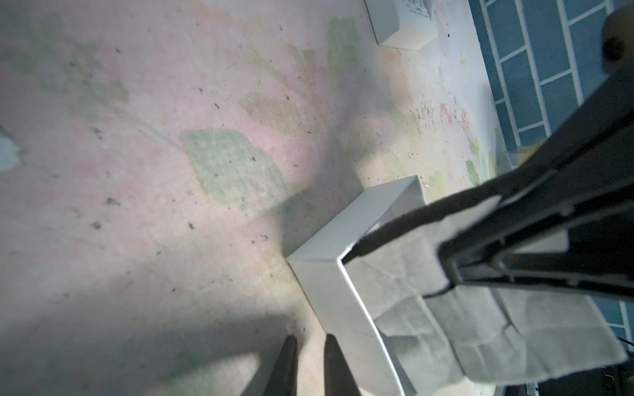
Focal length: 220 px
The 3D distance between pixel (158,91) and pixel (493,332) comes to 149 millimeters.
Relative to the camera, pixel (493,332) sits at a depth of 86 millimeters.
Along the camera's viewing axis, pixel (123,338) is 64 millimeters out.
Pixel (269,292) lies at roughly 92 millimeters from the camera.
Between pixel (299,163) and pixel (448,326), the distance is 91 millimeters.
